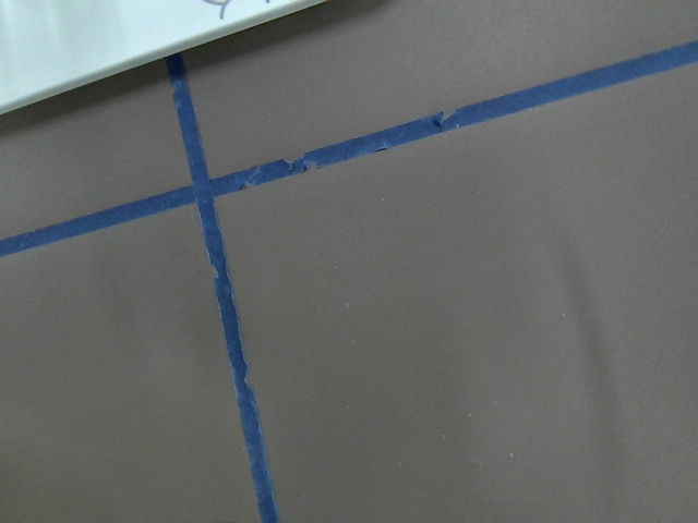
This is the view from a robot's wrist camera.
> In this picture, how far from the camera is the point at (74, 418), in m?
~0.280 m
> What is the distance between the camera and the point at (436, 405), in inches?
~9.8 in
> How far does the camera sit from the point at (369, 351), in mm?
~255 mm
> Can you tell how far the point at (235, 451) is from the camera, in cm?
~26.4 cm
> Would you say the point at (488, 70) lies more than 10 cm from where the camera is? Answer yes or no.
yes
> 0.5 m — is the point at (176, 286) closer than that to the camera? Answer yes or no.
yes
